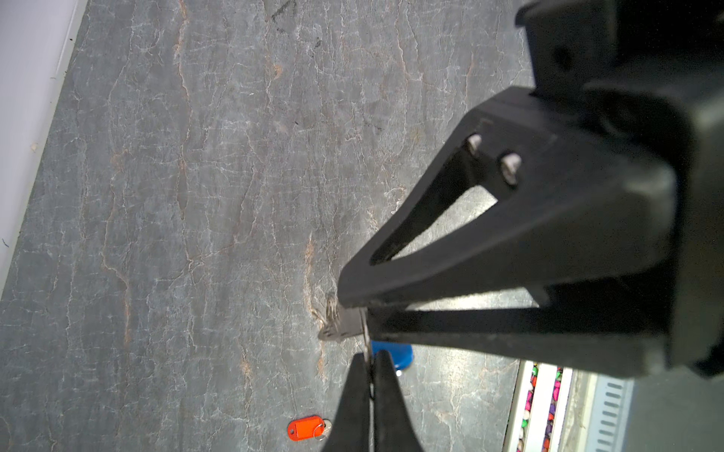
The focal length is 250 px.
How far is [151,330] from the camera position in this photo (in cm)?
34.3

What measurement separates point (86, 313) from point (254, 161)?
30.2 cm

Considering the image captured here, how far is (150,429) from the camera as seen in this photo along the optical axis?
336 mm

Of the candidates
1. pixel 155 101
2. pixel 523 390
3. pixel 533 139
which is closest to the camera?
pixel 533 139

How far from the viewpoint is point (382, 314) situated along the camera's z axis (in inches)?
3.86

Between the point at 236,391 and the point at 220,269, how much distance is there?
0.152 meters

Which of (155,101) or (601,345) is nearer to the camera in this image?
(601,345)

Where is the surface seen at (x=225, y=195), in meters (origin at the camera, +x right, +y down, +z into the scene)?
(-0.193, -0.035, 0.348)

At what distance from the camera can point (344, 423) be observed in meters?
0.063

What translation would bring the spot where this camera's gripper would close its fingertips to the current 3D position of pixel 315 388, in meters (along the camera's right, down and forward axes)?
(-0.066, 0.151, 0.236)

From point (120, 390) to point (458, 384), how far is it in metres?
0.447

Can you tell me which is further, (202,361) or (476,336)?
(202,361)

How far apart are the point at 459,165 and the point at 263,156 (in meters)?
0.318

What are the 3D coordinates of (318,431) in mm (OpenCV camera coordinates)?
(-62, 248, 323)

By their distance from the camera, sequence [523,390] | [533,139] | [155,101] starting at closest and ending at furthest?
[533,139], [523,390], [155,101]

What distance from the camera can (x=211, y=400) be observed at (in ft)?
1.099

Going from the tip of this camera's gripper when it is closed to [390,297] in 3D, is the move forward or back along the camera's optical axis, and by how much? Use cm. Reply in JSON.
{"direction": "back", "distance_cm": 1.8}

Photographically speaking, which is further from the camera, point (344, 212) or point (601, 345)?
point (344, 212)

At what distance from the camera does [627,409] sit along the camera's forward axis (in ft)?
1.032

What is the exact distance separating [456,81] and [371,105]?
0.118 m

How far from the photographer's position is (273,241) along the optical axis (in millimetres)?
342

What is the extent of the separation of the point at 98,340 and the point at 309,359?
290mm

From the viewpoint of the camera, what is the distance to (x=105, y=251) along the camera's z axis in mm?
351

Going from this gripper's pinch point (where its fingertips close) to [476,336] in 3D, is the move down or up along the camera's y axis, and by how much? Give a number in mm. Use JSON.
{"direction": "up", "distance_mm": 19}

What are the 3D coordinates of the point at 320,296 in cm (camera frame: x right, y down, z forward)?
(-6.1, 9.0, 33.6)

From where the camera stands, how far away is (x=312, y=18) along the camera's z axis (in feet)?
1.169

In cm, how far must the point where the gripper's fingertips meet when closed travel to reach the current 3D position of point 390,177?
27.1
